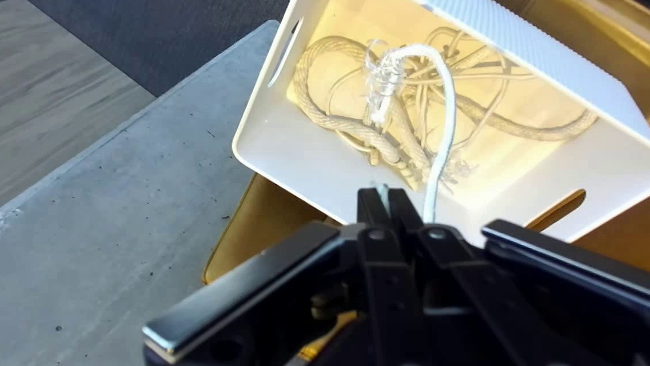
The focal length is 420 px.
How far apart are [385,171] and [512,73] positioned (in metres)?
0.226

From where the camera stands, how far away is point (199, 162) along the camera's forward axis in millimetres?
857

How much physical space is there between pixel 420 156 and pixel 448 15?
0.294 metres

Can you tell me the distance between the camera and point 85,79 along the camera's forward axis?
1.542 meters

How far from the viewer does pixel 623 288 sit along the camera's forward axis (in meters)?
0.105

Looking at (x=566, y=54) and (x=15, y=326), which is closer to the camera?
(x=566, y=54)

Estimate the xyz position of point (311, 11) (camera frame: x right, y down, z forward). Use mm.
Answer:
(-15, -198, 481)

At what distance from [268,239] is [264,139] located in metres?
0.152

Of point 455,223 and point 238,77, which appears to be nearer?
point 455,223

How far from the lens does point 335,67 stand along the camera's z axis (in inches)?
23.17

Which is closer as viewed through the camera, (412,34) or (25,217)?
(412,34)

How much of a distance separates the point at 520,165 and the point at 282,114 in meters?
0.348

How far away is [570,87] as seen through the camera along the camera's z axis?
0.368m

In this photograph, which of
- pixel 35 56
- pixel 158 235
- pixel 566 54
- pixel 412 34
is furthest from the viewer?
pixel 35 56

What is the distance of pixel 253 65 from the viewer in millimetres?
1151

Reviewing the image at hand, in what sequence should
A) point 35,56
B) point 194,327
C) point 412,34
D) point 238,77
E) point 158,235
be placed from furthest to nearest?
1. point 35,56
2. point 238,77
3. point 158,235
4. point 412,34
5. point 194,327

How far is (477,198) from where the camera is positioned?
0.651 m

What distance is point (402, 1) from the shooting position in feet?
1.668

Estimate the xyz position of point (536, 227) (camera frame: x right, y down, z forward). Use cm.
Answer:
(26.0, 5.4, 52.6)

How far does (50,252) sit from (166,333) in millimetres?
642

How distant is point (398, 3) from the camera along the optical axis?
51.2cm

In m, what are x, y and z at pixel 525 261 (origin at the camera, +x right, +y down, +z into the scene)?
(0.057, 0.022, 0.121)

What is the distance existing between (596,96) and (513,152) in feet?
0.652
